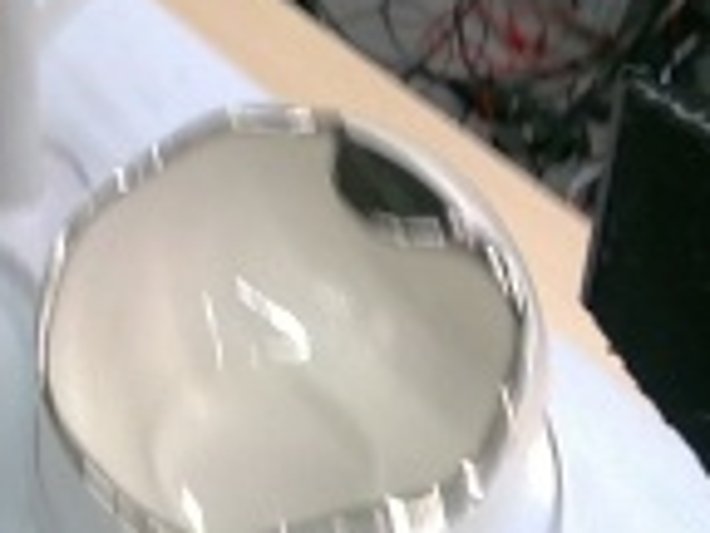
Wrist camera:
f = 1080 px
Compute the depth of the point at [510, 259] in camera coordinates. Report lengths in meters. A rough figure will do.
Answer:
About 0.27 m
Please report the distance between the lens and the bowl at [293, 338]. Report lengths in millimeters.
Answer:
About 325 mm
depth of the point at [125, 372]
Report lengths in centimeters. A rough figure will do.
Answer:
About 30 cm
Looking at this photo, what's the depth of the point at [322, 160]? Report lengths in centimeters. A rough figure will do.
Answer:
About 30 cm
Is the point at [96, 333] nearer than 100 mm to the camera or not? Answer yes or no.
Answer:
No
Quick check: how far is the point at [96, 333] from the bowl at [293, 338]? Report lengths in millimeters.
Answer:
About 63 mm
